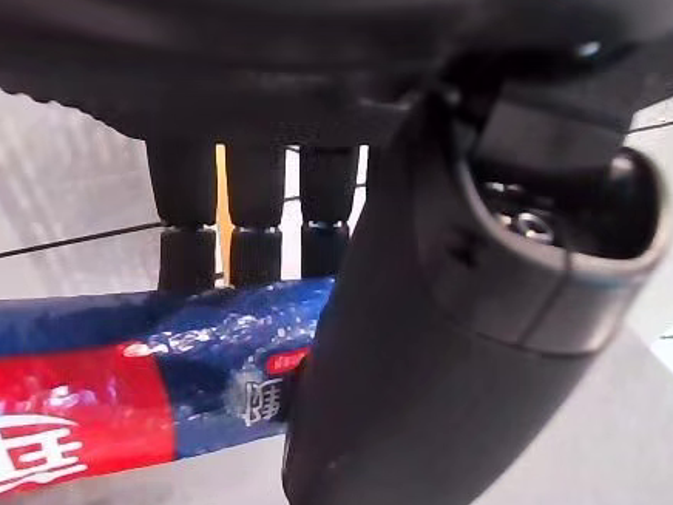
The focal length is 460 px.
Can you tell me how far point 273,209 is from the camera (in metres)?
0.131

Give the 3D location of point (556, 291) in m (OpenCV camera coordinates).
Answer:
(0.023, 0.004, 0.048)

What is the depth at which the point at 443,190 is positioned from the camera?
5.2 centimetres

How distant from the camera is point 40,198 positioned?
39.9 centimetres

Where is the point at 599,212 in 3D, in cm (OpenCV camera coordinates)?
(3.0, -0.4, 5.4)

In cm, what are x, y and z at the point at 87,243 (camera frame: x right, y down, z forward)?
(-24.5, -0.9, 44.9)

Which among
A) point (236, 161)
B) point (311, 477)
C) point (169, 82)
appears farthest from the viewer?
point (236, 161)

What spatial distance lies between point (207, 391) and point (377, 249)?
2.27 inches

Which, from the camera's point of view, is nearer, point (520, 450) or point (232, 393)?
point (520, 450)

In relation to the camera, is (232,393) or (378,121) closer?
(378,121)

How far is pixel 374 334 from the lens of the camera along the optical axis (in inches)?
2.49

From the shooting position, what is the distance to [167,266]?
13.0 cm

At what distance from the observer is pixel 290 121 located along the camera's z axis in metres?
0.069

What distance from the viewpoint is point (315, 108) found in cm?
6.4

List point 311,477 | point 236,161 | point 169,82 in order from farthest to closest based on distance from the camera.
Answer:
point 236,161
point 311,477
point 169,82

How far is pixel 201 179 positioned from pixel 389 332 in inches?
3.30

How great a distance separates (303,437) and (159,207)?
0.080 meters

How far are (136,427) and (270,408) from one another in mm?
28

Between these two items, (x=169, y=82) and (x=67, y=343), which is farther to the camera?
(x=67, y=343)

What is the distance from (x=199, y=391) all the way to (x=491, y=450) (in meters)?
0.059

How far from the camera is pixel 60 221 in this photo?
0.422 metres

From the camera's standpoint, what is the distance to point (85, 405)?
0.083m

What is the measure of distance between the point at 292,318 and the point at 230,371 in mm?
18
